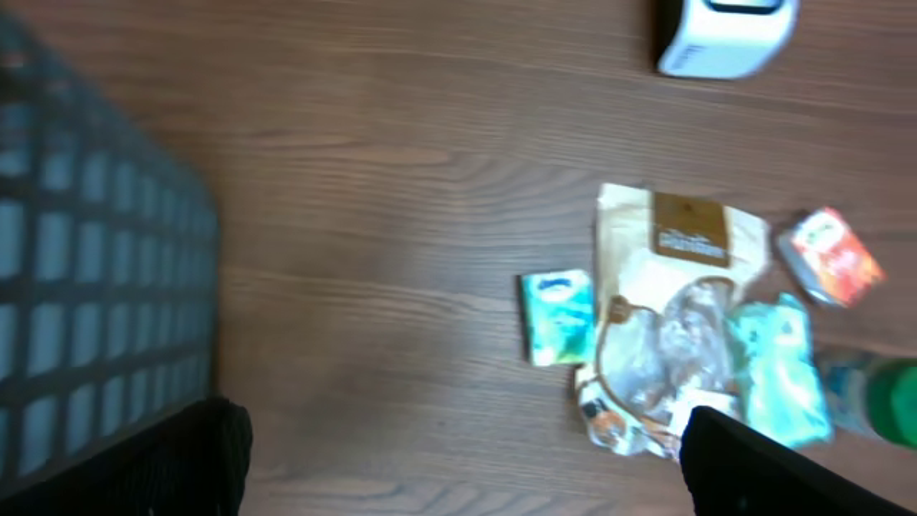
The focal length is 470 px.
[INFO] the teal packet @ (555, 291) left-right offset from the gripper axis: Right 3.0 in
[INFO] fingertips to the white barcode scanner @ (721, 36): Right 8.4 in, up 2.8 in and forward 13.7 in
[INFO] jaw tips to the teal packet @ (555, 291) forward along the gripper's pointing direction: 10.1 in
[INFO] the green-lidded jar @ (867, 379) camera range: 14.1 in
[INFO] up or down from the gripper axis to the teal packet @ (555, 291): Down
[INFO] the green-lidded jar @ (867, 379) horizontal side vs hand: Right
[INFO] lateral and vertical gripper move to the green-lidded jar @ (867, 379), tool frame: Right 12.4 in and down 6.6 in
